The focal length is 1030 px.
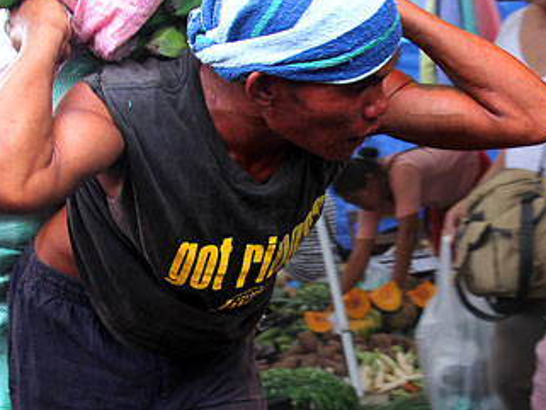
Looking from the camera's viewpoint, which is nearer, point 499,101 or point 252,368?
point 499,101

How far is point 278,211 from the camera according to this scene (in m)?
1.96

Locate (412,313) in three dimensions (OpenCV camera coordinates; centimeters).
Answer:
(90, 70, 653)

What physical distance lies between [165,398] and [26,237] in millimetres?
491

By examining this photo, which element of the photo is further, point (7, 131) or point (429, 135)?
point (429, 135)

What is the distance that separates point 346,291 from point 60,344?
11.2 feet

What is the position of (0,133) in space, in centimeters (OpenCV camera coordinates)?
(-42, -11, 167)

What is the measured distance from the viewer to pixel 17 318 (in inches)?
91.7

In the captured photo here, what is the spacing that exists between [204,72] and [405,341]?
4467mm

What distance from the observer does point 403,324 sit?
6.48 m

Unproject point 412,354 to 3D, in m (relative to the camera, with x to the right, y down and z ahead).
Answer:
(0.81, 0.87, 5.88)

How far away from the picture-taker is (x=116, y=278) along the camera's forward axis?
6.78 ft

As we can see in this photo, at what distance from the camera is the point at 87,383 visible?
7.32ft

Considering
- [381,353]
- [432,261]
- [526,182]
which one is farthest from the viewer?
[432,261]

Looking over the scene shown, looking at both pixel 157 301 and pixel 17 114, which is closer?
pixel 17 114

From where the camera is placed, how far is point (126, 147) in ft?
6.09

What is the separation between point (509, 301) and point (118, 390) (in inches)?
54.5

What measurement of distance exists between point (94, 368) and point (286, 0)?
98 centimetres

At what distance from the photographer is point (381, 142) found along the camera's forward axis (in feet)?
27.5

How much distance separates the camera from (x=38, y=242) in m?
2.32

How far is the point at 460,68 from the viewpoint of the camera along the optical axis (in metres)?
2.00

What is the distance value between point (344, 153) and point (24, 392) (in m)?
0.95

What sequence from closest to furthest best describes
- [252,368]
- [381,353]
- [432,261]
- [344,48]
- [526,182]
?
[344,48] → [252,368] → [526,182] → [381,353] → [432,261]
